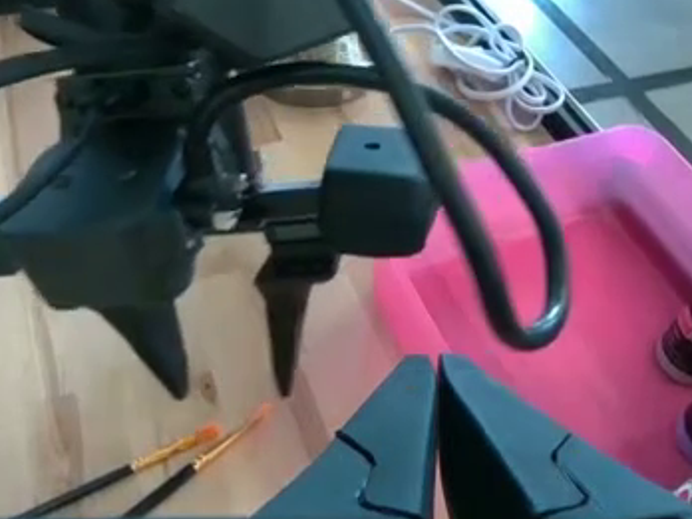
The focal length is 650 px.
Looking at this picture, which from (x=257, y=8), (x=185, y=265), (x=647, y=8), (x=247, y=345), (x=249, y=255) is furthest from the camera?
(x=647, y=8)

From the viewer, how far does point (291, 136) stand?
0.45m

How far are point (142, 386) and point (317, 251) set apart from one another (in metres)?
0.14

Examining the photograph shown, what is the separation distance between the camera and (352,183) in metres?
0.21

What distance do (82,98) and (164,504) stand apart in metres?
0.18

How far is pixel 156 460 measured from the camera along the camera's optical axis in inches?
11.87

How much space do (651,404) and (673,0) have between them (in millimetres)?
2451

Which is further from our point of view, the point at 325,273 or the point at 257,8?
the point at 325,273

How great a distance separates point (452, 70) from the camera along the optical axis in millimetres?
488

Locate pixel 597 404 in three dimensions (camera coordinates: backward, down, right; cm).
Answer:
(-32.9, 7.6, 13.2)

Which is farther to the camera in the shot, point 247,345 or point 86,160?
point 247,345

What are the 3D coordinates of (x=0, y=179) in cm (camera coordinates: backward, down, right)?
(-41.0, -4.8, -21.0)

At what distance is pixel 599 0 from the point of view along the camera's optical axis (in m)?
2.28

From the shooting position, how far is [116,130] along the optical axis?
0.21 metres

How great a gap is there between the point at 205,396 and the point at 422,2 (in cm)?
39.9

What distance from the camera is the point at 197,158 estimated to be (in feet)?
0.65

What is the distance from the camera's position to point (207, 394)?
1.066 ft

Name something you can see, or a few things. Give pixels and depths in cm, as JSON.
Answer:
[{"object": "brushes", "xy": [168, 486], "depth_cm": 29.3}]
